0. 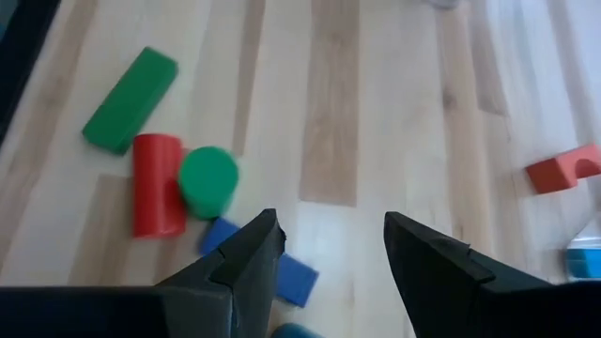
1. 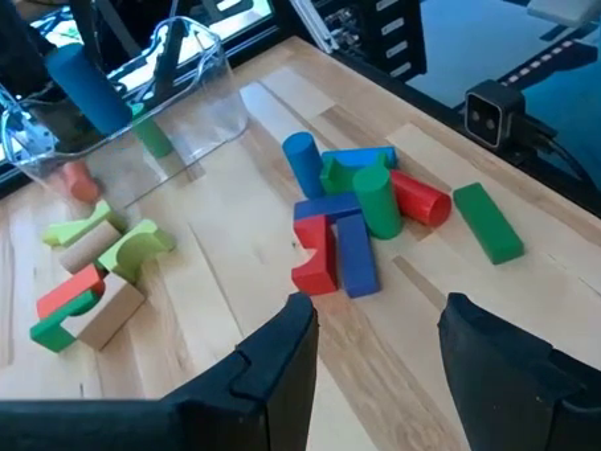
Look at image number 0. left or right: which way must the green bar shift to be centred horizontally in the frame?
right
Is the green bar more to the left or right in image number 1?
right
